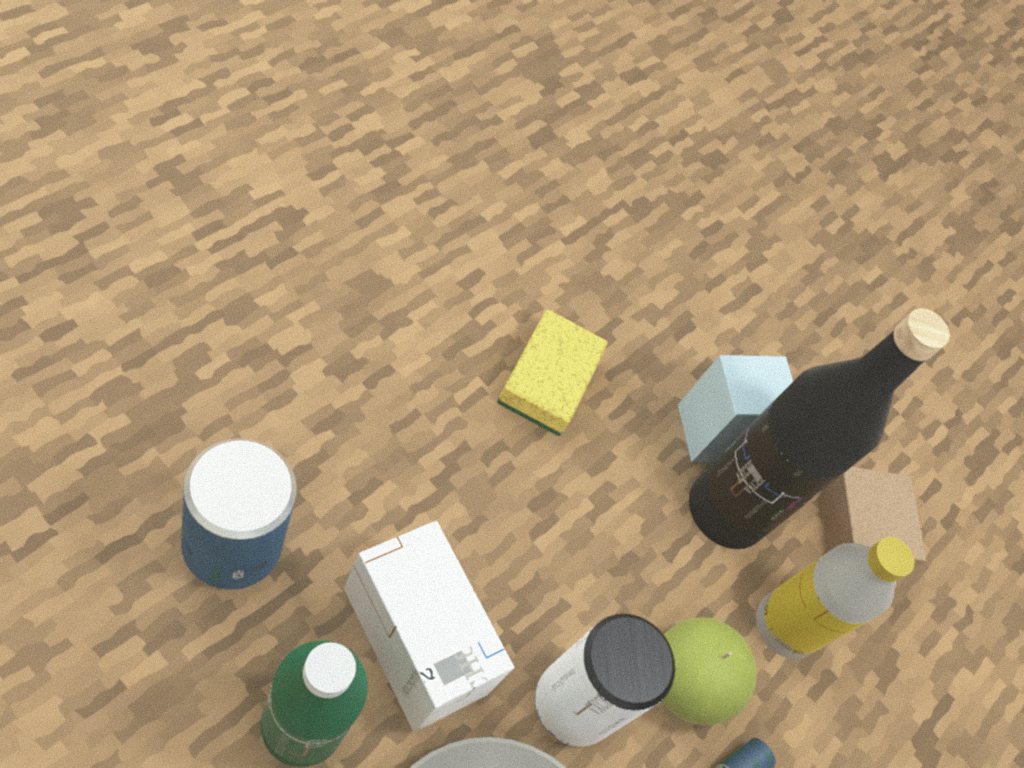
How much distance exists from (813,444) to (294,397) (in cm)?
41.3

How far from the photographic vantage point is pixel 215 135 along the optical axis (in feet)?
3.328

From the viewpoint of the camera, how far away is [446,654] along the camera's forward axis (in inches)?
29.68

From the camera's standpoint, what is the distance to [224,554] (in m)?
0.748

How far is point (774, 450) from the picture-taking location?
828 mm

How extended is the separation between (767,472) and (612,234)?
13.35 inches

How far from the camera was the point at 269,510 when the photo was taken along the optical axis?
28.92 inches

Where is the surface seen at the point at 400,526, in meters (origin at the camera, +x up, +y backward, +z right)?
(-0.113, -0.874, -0.089)

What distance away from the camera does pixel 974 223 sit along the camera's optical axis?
1.245 meters

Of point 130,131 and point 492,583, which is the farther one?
point 130,131

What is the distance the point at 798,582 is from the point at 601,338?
0.272 m

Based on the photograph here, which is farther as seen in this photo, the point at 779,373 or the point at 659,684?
the point at 779,373

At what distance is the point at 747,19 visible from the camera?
131.5cm

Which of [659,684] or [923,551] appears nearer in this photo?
[659,684]

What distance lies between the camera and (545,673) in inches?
32.57

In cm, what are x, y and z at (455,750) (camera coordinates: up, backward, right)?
(-25.9, -77.6, -4.0)

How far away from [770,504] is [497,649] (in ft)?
0.837
